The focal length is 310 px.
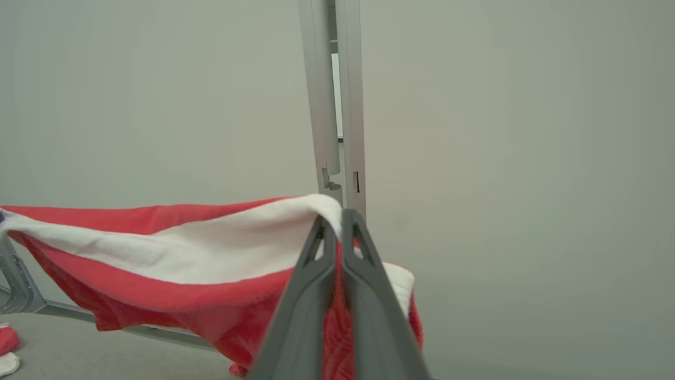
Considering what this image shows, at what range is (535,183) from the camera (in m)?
0.417

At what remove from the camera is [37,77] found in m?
0.577

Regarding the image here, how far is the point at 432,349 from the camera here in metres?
0.547

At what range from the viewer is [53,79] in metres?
0.568

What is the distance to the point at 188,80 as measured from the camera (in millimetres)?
504

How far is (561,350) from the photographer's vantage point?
486 mm

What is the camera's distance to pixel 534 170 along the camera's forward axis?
0.412 m

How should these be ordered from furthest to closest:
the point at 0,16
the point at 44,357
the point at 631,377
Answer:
the point at 0,16, the point at 631,377, the point at 44,357

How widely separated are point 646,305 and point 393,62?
1.607 ft

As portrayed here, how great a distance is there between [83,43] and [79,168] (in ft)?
0.826

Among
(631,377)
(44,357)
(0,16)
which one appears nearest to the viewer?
(44,357)

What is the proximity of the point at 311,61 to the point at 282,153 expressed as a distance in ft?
0.484

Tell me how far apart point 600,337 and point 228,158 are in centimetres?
64.7

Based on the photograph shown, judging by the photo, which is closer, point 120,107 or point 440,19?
point 440,19

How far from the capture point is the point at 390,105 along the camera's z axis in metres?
0.432

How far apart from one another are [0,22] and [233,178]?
1.870 feet

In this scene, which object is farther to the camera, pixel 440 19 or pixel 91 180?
pixel 91 180

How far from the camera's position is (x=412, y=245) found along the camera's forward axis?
0.490 metres

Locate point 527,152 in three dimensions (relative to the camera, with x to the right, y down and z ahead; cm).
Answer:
(24.4, -4.8, 40.7)

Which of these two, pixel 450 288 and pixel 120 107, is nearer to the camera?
pixel 450 288

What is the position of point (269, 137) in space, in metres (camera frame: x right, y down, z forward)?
(-0.109, -0.085, 0.502)

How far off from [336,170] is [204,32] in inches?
11.58

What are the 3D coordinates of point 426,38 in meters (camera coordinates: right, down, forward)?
(0.112, -0.191, 0.398)
